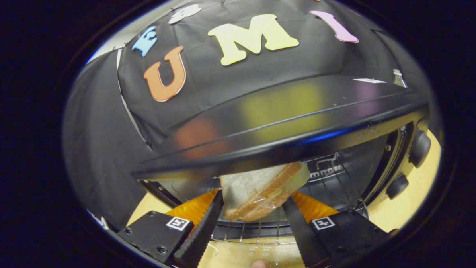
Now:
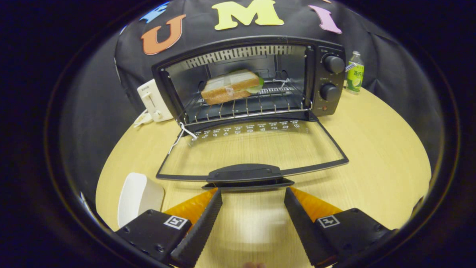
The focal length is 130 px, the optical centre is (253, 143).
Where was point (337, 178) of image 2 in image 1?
out of view
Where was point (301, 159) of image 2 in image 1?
out of view
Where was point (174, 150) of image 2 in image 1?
hidden
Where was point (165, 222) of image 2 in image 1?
on the gripper
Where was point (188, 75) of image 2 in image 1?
hidden
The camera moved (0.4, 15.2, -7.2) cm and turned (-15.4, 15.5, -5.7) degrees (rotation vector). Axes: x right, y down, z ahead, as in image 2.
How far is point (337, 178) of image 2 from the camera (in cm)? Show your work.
Same point in image 1: out of view, so can't triangulate
Depth ≈ 14.3 cm
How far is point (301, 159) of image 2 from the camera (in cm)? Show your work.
Same point in image 1: out of view, so can't triangulate
Depth ≈ 17.5 cm
